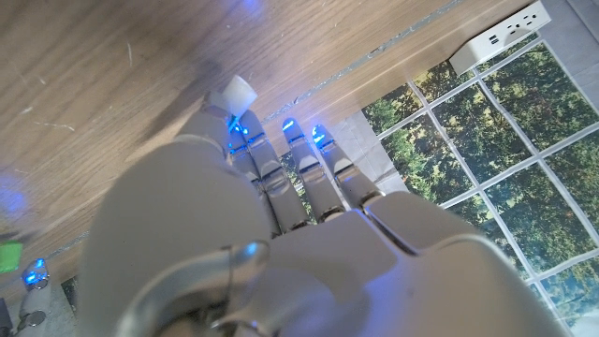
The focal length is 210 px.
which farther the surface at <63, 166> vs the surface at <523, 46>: The surface at <523, 46>
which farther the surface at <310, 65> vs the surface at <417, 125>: The surface at <417, 125>
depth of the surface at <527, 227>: 17.2 inches
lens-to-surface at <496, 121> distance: 18.0 inches
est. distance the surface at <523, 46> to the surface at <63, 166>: 30.5 inches
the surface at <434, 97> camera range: 19.0 inches
